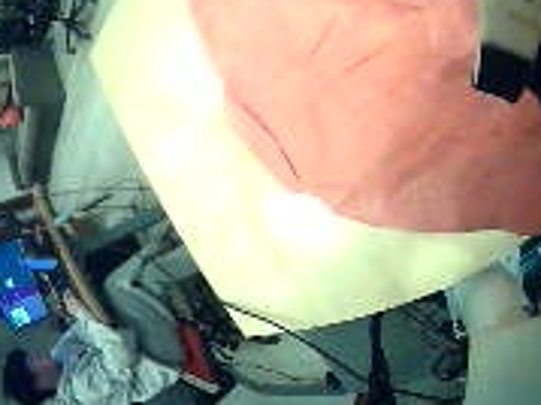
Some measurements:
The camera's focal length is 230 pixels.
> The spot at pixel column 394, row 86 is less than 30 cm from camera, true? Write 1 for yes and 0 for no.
1
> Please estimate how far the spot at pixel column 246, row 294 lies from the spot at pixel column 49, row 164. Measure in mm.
Straight line: 3997 mm.
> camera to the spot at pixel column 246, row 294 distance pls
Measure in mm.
400 mm.
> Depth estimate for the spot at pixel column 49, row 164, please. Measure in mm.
Depth: 2452 mm.
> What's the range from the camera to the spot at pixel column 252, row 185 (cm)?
Roughly 33.0 cm from the viewpoint.
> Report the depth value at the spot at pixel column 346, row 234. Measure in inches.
11.7 in from the camera.
